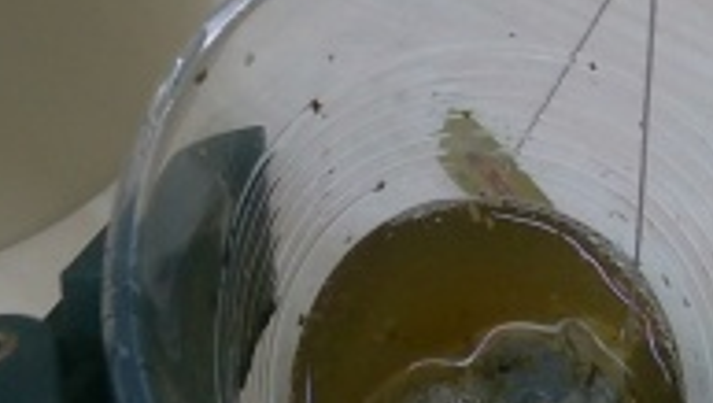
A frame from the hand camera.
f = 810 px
Quick one: the point at 5,38 nearer the lens than the point at 382,316? Return a boolean.
=> false
What depth would a depth sensor at the camera report for the point at 24,9? Tell me briefly.
=> The point at 24,9 sits 14.1 centimetres from the camera.
How far is the point at 463,316 from me, looking through this camera? Tell me briefly.
=> The estimated depth of the point at 463,316 from the camera is 10.3 centimetres.
